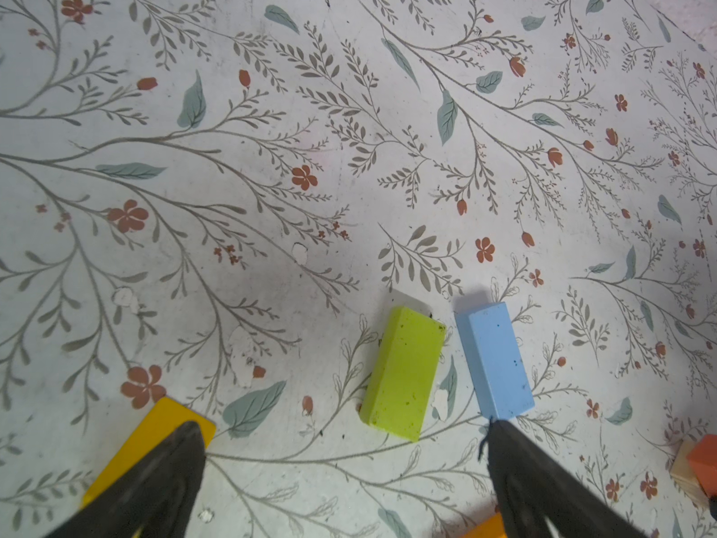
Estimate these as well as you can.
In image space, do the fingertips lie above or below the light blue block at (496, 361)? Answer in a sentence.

The fingertips appear below the light blue block at (496, 361) in the camera image.

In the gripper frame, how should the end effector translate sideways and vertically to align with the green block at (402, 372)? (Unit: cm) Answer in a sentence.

It's 3.0cm right and 3.2cm down.

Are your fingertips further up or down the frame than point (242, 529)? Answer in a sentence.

In the frame, the fingertips appear further up.

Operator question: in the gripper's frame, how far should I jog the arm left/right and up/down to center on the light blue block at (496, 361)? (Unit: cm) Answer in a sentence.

You'd move 8.9cm right and 4.0cm down.

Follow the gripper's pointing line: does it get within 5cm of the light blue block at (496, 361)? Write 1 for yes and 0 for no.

0

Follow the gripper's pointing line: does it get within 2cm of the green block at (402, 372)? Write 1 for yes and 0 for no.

0

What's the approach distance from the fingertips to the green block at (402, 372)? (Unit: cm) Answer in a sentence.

I'd say 5.8cm.

